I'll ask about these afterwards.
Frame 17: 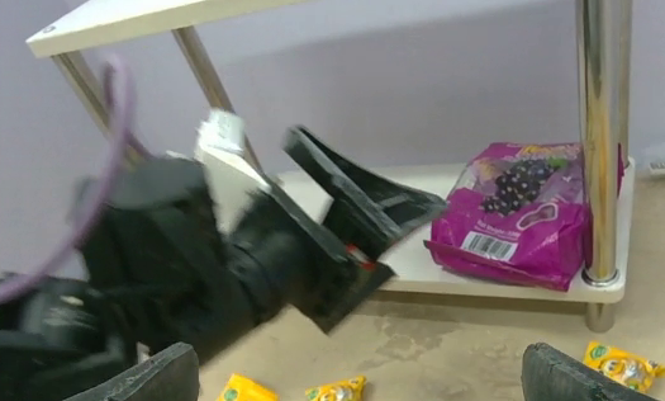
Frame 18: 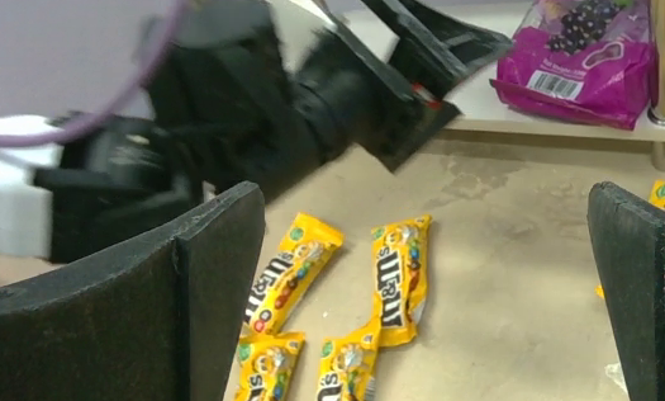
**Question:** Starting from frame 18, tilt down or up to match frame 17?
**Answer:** Up

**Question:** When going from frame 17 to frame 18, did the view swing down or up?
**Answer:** Down

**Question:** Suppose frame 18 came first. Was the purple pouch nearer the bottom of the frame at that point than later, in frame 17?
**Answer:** No

